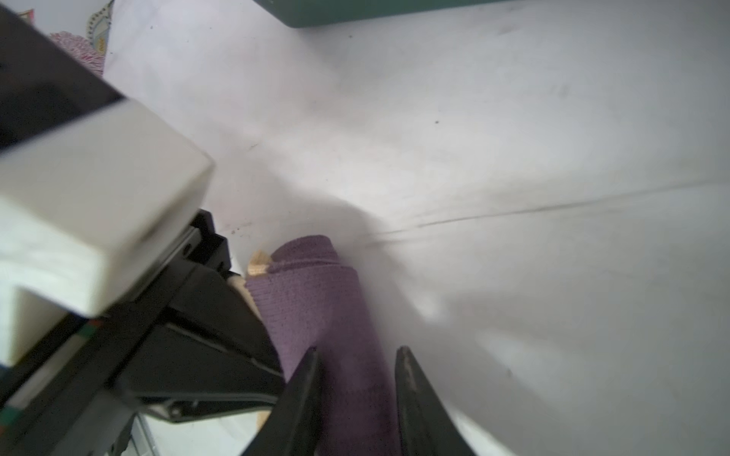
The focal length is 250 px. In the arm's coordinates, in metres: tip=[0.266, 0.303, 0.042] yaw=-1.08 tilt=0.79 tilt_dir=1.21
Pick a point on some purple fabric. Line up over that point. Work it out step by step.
Purple fabric: pixel (308, 296)
Spot straight below the gripper: (356, 358)
Gap right in the picture ≈ -0.017 m
Gap up in the picture ≈ 0.021 m
Picture right, in the arm's axes = (cos(yaw), sin(yaw)) = (cos(-1.08), sin(-1.08)) = (0.471, -0.882)
Picture up, in the arm's axes = (-sin(yaw), cos(yaw)) = (0.882, 0.471)
Move = gap right · picture right + gap up · picture up = -0.017 · (0.471, -0.882) + 0.021 · (0.882, 0.471) = (0.011, 0.025) m
New position = tip + move = (0.266, 0.303) + (0.011, 0.025) = (0.277, 0.328) m
Distance to move = √(0.011² + 0.025²) = 0.027 m
Already lined up (within 0.02 m)? 0.027 ≥ 0.02, so no
